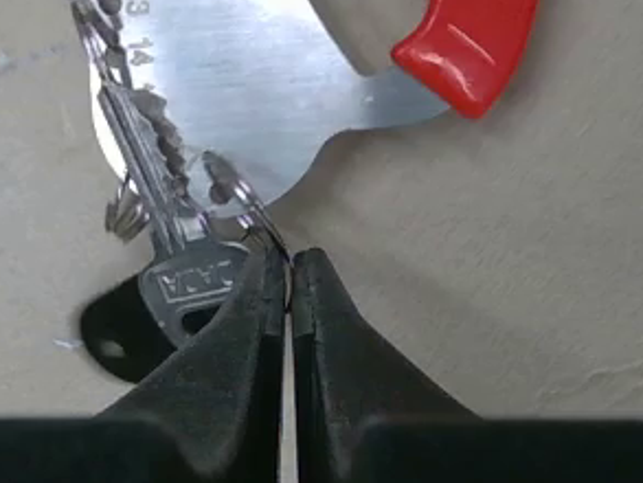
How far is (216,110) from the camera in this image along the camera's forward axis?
17.0 cm

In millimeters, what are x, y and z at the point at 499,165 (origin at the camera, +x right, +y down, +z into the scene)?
(35, -15, 173)

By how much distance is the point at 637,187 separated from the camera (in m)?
0.172

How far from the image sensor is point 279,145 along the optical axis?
0.559ft

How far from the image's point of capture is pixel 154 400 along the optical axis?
8.3 cm

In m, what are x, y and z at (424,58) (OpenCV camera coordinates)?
(0.019, -0.034, 0.157)

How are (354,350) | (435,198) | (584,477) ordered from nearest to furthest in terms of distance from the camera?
(584,477)
(354,350)
(435,198)

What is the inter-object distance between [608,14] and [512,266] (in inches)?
2.09

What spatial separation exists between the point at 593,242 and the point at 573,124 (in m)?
0.024

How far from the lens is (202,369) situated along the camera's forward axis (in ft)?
0.302

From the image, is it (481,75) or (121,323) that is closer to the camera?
(481,75)

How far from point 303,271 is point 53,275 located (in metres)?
0.078

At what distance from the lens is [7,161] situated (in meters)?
0.182

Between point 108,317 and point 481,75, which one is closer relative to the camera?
point 481,75

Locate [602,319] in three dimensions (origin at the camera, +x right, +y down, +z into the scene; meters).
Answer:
(0.056, 0.015, 0.177)

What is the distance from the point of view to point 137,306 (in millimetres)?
179

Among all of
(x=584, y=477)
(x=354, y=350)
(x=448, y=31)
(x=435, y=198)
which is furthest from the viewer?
(x=435, y=198)

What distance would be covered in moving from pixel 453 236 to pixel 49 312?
88mm

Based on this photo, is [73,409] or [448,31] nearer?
[448,31]

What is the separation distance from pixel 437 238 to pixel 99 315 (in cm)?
7.3

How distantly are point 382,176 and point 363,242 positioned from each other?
14mm

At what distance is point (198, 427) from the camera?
7.6 cm

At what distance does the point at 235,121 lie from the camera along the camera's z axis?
170mm
